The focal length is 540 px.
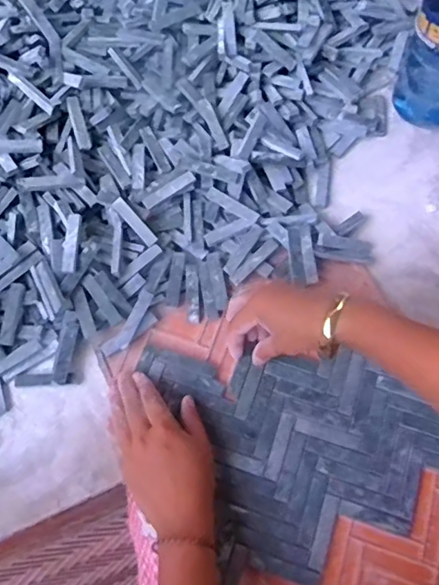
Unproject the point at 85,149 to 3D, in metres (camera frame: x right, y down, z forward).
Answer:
(-0.157, -0.167, 0.637)

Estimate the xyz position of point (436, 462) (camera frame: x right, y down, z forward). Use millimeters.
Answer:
(201, 157, 504)

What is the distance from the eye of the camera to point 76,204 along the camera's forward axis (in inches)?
24.10

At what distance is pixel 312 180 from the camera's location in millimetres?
627

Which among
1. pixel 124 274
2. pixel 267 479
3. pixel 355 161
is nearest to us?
pixel 267 479

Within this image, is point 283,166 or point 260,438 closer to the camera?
point 260,438

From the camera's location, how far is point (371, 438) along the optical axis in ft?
1.701

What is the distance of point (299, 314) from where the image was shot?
1.579 feet

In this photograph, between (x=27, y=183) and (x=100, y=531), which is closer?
(x=27, y=183)

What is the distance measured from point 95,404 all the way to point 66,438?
1.68 inches

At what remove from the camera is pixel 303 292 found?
0.507 m

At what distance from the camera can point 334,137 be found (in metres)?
0.652

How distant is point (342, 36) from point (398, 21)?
83 mm

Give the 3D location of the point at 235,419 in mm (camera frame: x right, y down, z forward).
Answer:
(16, 124, 536)

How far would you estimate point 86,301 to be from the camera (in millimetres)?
581

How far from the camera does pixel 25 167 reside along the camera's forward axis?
61.0 centimetres

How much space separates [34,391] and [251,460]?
0.234m

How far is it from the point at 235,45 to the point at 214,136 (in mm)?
116

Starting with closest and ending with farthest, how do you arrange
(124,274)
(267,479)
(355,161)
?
(267,479) → (124,274) → (355,161)

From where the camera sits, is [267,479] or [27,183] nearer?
[267,479]

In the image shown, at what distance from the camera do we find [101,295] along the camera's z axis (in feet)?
1.886

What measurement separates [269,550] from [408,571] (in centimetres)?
12.0

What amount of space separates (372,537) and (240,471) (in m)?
0.129
